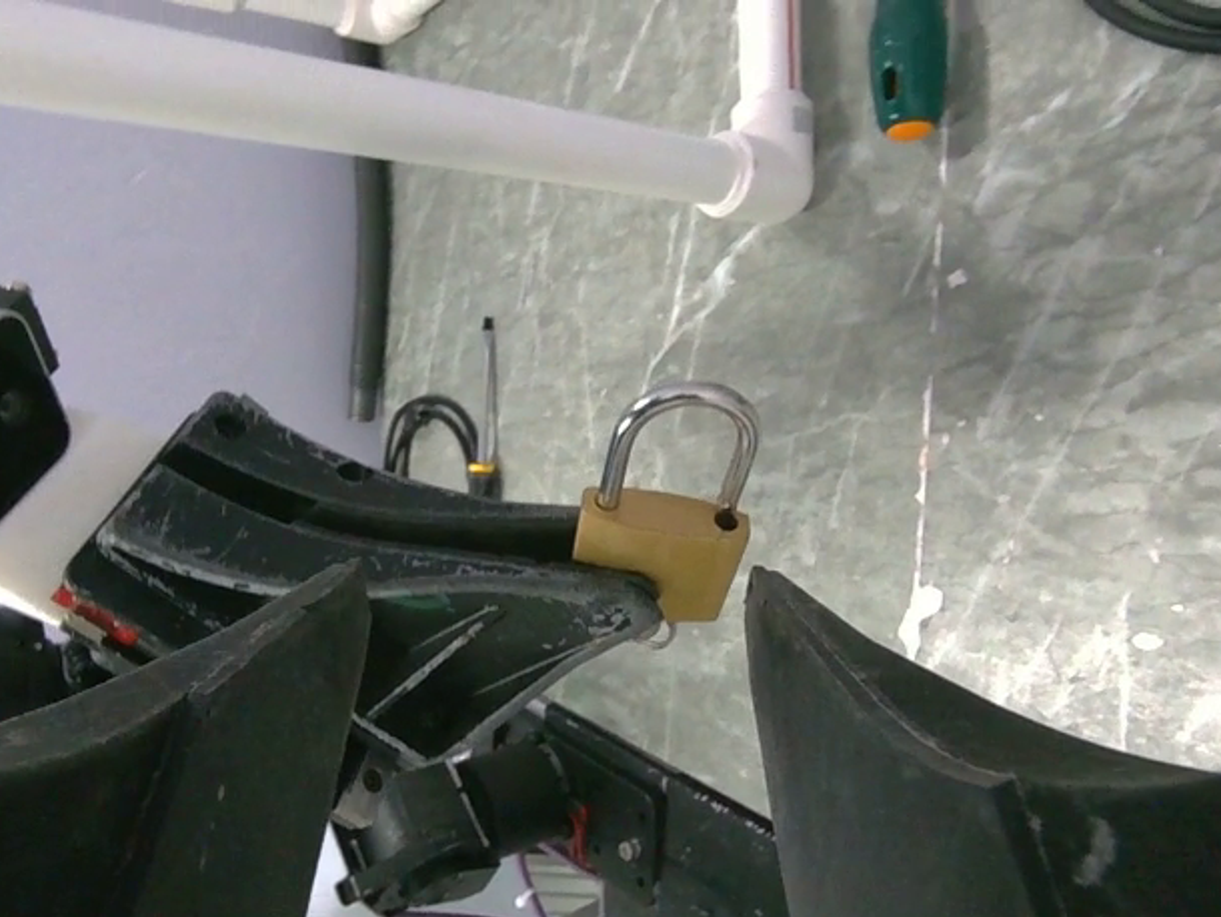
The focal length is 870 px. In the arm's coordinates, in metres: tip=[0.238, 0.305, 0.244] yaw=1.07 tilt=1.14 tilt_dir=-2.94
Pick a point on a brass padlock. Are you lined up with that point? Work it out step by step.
Brass padlock: at (661, 535)
Spot straight below the gripper: (1147, 492)
Error right in the picture ≈ -0.018 m
Error up in the picture ≈ 0.002 m
Picture right, in the arm's axes = (cos(yaw), sin(yaw)) = (cos(1.07), sin(1.07)) = (0.480, 0.877)
Picture up, in the arm's axes = (-sin(yaw), cos(yaw)) = (-0.877, 0.480)
Move = error right × picture right + error up × picture up = -0.018 × (0.480, 0.877) + 0.002 × (-0.877, 0.480) = (-0.010, -0.015) m
New position = tip + move = (0.238, 0.305) + (-0.010, -0.015) = (0.228, 0.290) m
Length of the move = √((-0.010)² + (-0.015)²) = 0.018 m
Lined up (within 0.02 m)? 0.018 < 0.02, so yes
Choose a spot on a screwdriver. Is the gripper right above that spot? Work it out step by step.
Screwdriver: at (897, 45)
Spot straight below the gripper: (1147, 492)
Error right in the picture ≈ -0.077 m
Error up in the picture ≈ 0.155 m
Picture right, in the arm's axes = (cos(yaw), sin(yaw)) = (cos(1.07), sin(1.07)) = (0.480, 0.877)
Picture up, in the arm's axes = (-sin(yaw), cos(yaw)) = (-0.877, 0.480)
Move = error right × picture right + error up × picture up = -0.077 × (0.480, 0.877) + 0.155 × (-0.877, 0.480) = (-0.173, 0.007) m
New position = tip + move = (0.238, 0.305) + (-0.173, 0.007) = (0.065, 0.312) m
Length of the move = √((-0.173)² + 0.007²) = 0.173 m
Lined up (within 0.02 m)? 0.173 ≥ 0.02, so no
